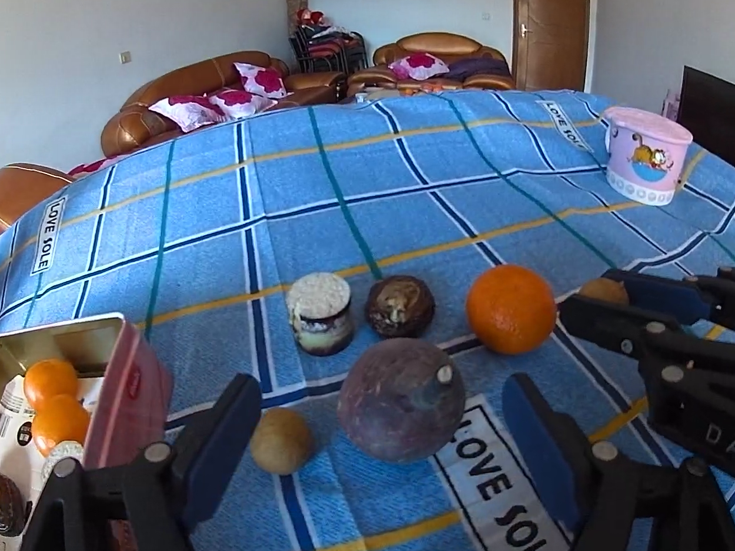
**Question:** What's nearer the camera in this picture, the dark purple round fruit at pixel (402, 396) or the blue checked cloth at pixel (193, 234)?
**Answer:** The dark purple round fruit is the nearer one.

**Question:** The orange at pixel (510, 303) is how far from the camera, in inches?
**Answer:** The depth is 6.4 inches.

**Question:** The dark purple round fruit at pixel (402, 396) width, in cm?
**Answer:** About 4.5 centimetres, judging by the image.

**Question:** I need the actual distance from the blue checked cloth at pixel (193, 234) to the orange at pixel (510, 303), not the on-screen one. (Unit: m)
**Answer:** The distance is about 0.240 metres.

